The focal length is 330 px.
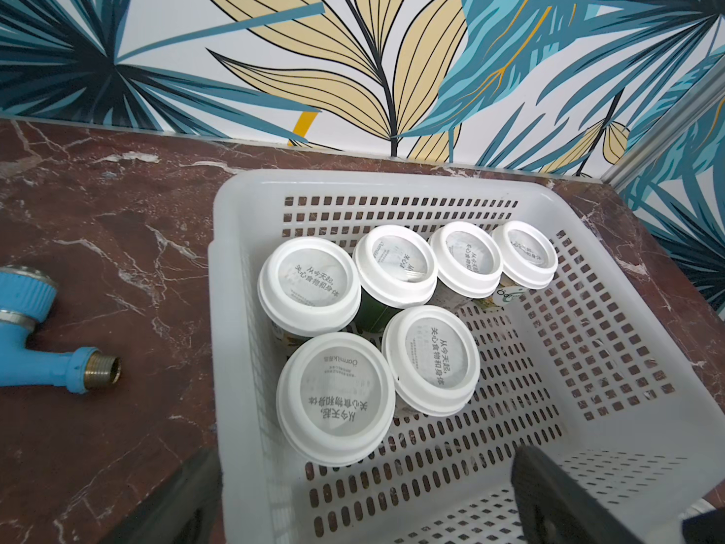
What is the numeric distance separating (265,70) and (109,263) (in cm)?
25.7

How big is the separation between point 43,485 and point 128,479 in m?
0.043

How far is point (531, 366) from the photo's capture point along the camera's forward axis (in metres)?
0.350

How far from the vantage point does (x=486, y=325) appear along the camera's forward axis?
36.1 centimetres

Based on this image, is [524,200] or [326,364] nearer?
[326,364]

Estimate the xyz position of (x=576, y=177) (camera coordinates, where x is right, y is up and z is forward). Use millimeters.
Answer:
(445, 182, 682)

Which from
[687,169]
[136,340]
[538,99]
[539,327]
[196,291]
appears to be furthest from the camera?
[687,169]

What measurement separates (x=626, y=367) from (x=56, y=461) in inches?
17.23

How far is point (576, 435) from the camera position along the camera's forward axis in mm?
317

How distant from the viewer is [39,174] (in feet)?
1.006

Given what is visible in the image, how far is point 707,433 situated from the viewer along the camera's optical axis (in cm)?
24.5

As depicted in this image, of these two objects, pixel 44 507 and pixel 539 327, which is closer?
pixel 44 507

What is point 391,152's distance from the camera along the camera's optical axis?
52.3 cm

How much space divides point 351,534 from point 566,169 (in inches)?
28.12

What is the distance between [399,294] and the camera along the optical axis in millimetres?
247

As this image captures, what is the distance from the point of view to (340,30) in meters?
0.375

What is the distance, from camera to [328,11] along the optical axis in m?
0.357

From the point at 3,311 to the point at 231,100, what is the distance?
0.295 m

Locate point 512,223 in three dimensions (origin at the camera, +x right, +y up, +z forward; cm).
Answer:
(15.4, 4.6, 33.8)

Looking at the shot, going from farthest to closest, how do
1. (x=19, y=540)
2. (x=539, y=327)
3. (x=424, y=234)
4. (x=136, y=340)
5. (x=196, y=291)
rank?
(x=539, y=327), (x=424, y=234), (x=196, y=291), (x=136, y=340), (x=19, y=540)

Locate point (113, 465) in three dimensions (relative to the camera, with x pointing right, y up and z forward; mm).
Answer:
(-158, -115, 211)

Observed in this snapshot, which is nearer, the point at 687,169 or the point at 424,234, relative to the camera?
the point at 424,234

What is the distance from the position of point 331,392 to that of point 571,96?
0.595m
